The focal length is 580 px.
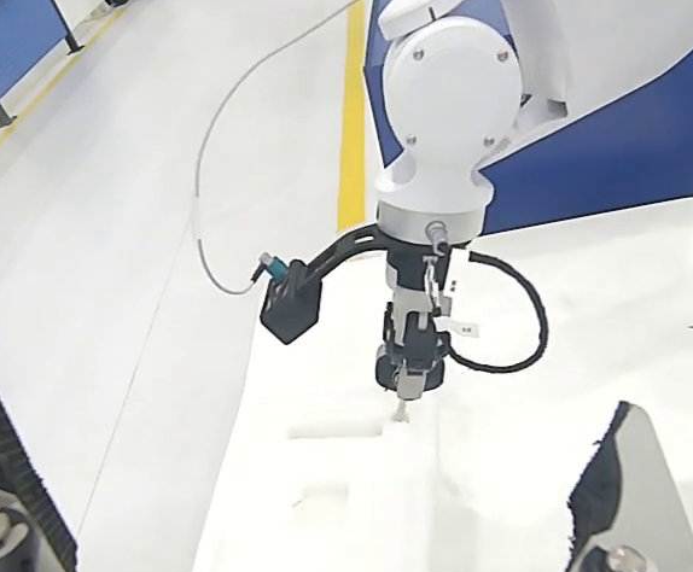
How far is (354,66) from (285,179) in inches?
41.23

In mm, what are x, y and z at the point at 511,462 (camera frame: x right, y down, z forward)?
(150, 159, 515)

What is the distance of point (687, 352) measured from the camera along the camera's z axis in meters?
0.566

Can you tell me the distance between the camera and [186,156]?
279.8cm

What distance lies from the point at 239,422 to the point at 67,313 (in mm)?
1714

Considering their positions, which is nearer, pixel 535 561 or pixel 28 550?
pixel 28 550

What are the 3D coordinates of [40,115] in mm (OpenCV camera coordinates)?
(-2099, -1177, 4006)

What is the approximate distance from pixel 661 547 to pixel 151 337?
1.849 meters

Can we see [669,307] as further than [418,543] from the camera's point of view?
Yes

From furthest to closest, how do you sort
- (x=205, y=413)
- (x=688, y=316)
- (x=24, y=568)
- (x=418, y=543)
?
(x=205, y=413) > (x=688, y=316) > (x=418, y=543) > (x=24, y=568)

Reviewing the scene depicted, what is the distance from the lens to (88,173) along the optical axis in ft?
9.750

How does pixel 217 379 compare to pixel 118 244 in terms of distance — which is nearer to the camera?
pixel 217 379

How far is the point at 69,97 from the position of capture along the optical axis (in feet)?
13.508

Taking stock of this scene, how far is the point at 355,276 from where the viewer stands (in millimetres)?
789

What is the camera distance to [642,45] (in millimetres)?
354

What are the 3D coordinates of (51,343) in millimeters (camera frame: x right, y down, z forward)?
(-1016, 190, 1919)

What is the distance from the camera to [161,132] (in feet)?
10.302

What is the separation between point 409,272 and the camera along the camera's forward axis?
0.418m

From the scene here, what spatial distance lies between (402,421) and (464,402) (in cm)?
8.0

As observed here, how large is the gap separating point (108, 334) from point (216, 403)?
59.3 centimetres

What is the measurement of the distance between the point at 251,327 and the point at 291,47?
2.436m

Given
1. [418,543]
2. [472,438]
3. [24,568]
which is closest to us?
[24,568]

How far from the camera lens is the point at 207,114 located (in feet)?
10.328
